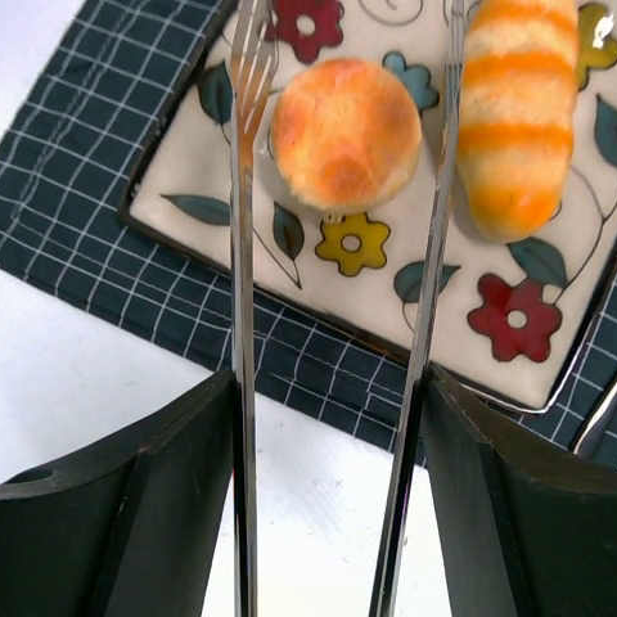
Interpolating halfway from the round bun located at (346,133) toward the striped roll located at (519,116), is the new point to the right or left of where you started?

Right

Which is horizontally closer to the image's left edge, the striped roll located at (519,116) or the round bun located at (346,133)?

The round bun

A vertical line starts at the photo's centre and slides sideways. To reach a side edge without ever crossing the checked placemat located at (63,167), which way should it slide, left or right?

Right

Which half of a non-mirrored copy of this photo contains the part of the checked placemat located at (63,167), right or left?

Left

